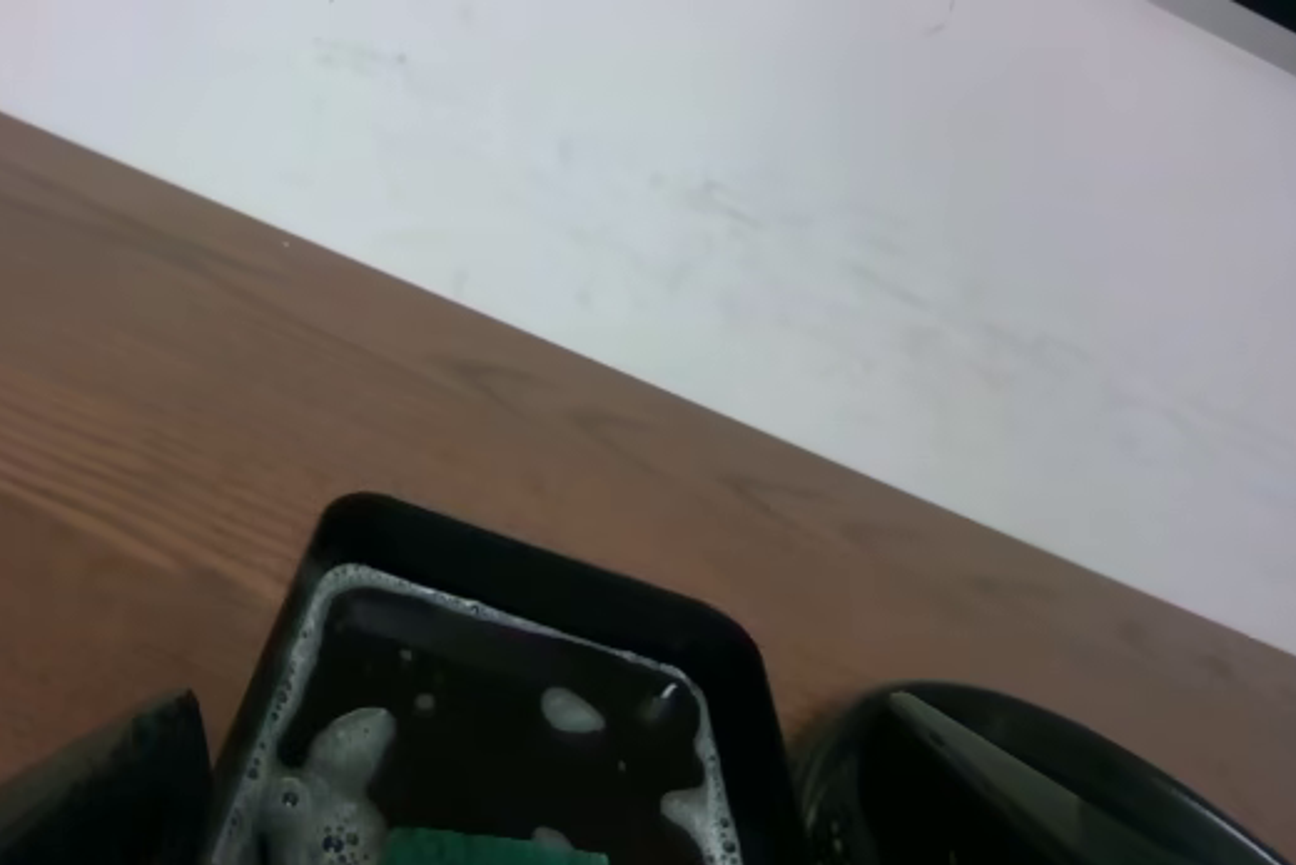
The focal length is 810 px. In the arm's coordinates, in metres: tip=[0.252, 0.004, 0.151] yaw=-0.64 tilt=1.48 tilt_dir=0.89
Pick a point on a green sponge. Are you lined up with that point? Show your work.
Green sponge: at (444, 861)
Spot straight below the gripper: below the image
Gap right in the image: about 0.028 m
Gap up in the image: about 0.066 m
Image right, in the arm's axes = (cos(yaw), sin(yaw)) = (cos(-0.64), sin(-0.64)) = (0.802, -0.597)
Image up, in the arm's axes = (-sin(yaw), cos(yaw)) = (0.597, 0.802)
Move = gap right * image right + gap up * image up = 0.028 * (0.802, -0.597) + 0.066 * (0.597, 0.802) = (0.062, 0.036) m
New position = tip + move = (0.252, 0.004) + (0.062, 0.036) = (0.314, 0.040) m
Length of the move = sqrt(0.062^2 + 0.036^2) = 0.072 m
Lined up (within 0.02 m)? 0.072 >= 0.02, so no
